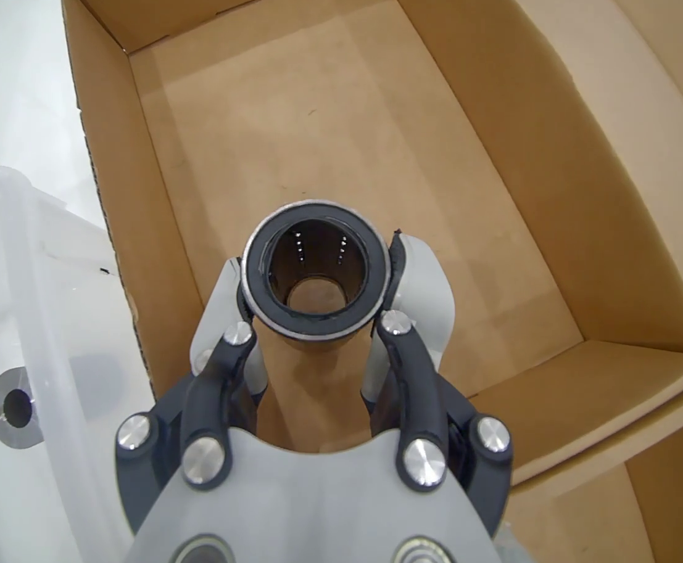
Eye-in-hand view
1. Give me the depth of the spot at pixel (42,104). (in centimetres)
19
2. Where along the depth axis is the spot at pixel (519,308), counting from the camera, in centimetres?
17
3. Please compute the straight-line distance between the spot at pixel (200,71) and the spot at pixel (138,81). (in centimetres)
5
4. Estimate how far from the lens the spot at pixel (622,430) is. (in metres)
0.11
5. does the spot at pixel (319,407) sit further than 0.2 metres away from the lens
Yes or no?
no
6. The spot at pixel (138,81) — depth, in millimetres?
187
